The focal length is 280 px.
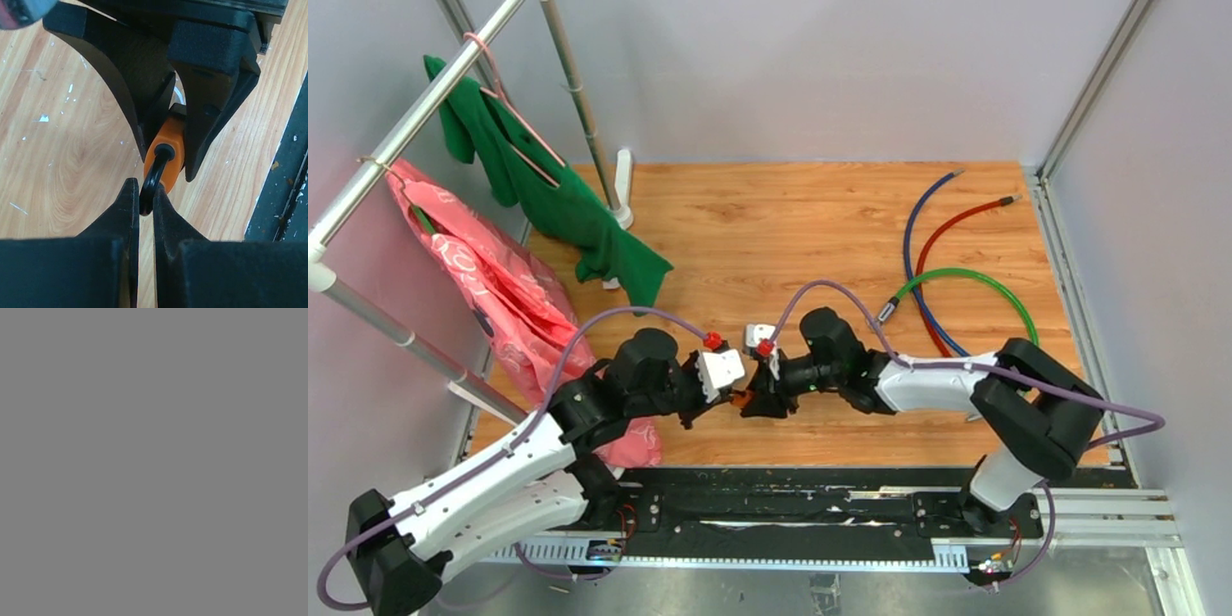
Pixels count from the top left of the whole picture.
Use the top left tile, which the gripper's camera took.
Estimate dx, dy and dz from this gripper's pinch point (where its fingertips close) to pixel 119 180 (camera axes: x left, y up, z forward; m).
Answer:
(0.032, -0.006, 0.119)

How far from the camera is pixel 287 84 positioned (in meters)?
0.262

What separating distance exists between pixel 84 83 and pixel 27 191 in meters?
0.123

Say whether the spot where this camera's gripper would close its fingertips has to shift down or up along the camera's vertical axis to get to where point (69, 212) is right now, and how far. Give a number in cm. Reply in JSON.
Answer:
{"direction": "down", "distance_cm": 3.7}

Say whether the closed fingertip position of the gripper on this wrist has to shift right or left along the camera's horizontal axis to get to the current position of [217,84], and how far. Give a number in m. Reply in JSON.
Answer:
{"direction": "right", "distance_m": 0.024}

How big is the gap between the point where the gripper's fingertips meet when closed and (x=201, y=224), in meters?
0.124

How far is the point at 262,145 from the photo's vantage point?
0.258 meters

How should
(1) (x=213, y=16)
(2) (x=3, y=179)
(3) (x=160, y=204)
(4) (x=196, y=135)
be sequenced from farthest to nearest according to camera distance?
(2) (x=3, y=179), (4) (x=196, y=135), (3) (x=160, y=204), (1) (x=213, y=16)

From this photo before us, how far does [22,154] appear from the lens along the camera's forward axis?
281 mm

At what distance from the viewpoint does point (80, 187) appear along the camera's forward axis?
0.271 metres

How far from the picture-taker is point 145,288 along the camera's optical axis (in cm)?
25.4

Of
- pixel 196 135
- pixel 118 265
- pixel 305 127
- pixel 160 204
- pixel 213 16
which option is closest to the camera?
pixel 118 265

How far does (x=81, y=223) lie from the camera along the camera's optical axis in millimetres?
267

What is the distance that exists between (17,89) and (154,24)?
0.235 m

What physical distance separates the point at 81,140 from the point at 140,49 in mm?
166

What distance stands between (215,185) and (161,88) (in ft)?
0.426

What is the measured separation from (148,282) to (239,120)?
173 mm

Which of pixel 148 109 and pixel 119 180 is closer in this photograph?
pixel 148 109

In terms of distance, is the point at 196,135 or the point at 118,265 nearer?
the point at 118,265

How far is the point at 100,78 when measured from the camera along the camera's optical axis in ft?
0.923

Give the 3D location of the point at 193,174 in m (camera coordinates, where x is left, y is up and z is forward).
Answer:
(-0.025, -0.013, 0.178)

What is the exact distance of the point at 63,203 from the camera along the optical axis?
27.1 centimetres

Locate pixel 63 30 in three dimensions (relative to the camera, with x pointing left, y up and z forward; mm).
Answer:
(32, 44, 99)

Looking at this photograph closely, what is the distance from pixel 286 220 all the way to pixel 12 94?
0.980 feet

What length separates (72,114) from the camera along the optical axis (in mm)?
280

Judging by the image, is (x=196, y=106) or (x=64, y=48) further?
(x=64, y=48)

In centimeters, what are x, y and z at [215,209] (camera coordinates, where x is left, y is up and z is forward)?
(-5.7, -5.1, 25.6)
